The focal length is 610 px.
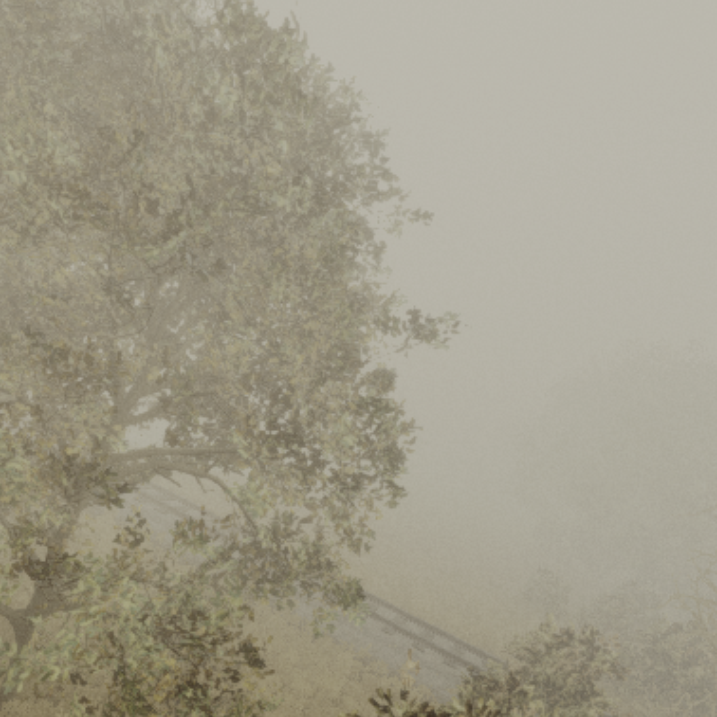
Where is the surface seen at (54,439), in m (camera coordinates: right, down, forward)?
(-3.68, 0.97, 7.33)

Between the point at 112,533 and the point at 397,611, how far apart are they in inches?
372

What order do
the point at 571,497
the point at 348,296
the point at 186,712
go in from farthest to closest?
1. the point at 571,497
2. the point at 348,296
3. the point at 186,712

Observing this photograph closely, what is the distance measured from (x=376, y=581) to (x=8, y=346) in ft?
63.5

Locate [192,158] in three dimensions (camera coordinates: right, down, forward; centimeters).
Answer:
(-223, -269, 806)

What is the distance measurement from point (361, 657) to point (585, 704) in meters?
5.93

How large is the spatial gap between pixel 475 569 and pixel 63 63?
3094cm

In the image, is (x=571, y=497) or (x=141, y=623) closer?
(x=141, y=623)

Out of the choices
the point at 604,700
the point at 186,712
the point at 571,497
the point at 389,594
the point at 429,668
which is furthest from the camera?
the point at 571,497

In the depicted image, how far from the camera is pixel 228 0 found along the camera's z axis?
660 centimetres

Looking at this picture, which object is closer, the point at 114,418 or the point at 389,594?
the point at 114,418

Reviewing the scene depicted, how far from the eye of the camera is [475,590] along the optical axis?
28111 mm

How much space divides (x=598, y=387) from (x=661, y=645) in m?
28.1

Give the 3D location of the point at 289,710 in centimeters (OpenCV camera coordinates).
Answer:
(-146, 740, 1294)

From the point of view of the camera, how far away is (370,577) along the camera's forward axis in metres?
22.4

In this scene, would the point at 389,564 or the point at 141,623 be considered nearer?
the point at 141,623

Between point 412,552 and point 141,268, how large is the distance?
25.8 metres

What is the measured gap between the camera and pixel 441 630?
64.9ft

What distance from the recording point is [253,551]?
10.8m

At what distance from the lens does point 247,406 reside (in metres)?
10.2

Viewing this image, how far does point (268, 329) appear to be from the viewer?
9635 mm

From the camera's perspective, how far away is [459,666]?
59.0 feet
